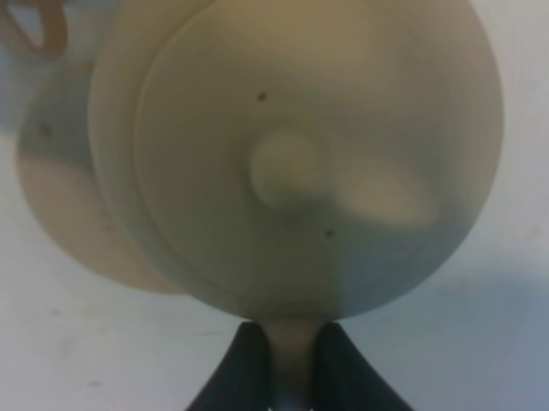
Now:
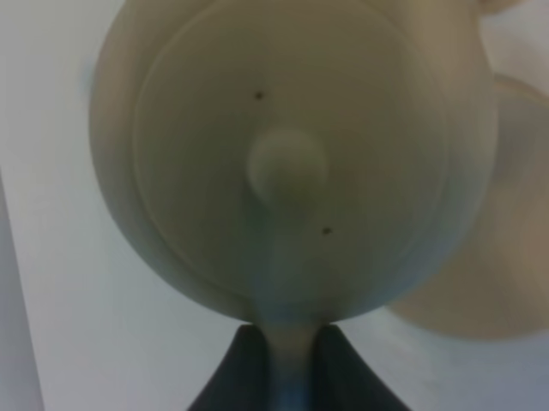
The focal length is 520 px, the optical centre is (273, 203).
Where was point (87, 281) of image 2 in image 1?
out of view
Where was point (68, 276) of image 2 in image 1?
out of view
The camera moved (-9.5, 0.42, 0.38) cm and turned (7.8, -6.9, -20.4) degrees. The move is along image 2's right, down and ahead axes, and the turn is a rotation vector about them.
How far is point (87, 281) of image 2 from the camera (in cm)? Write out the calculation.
Match in image 1: out of view, so can't triangulate
Depth by eye ~ 30.4 cm
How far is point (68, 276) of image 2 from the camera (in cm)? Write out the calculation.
Match in image 1: out of view, so can't triangulate
Depth by eye ~ 30.9 cm
